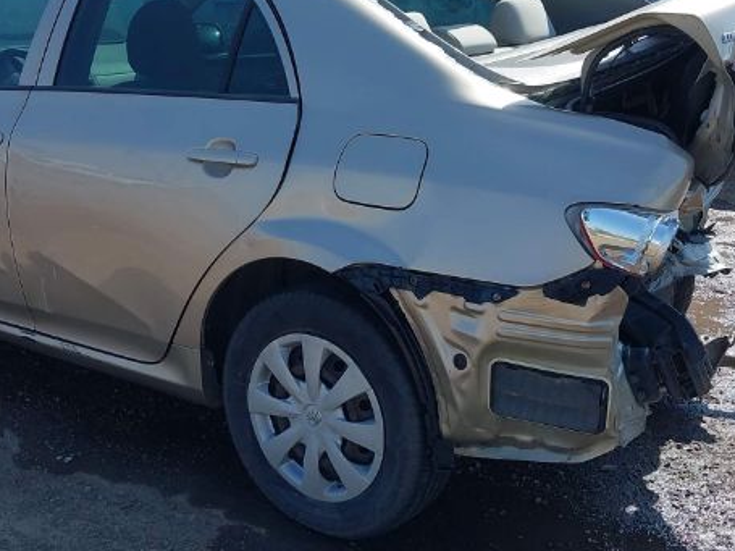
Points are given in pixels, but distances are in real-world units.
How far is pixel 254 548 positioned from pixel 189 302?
79 centimetres

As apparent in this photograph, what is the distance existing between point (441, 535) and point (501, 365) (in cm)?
74

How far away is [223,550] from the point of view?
3.51 meters

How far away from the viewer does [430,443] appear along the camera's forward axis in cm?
335

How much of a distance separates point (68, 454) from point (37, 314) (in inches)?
20.6

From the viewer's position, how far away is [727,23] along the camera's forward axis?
3.43 m

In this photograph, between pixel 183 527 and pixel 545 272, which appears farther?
pixel 183 527

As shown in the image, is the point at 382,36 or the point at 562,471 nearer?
the point at 382,36

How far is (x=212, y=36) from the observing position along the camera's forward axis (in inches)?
147

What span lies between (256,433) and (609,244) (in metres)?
1.30

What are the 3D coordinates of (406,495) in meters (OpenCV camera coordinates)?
(0.11, 0.64, 3.37)

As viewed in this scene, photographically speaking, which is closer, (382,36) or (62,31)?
(382,36)

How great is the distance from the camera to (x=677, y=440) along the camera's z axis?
435 centimetres

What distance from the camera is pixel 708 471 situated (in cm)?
411

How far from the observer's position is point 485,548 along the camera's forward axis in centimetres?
357

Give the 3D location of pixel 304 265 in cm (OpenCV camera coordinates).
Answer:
(-19, -3, 346)

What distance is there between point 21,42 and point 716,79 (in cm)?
247

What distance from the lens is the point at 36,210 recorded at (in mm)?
3961

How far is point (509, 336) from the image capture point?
314 centimetres

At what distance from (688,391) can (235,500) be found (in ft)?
4.90

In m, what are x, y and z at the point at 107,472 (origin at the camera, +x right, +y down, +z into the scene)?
(-0.91, 0.69, 3.98)
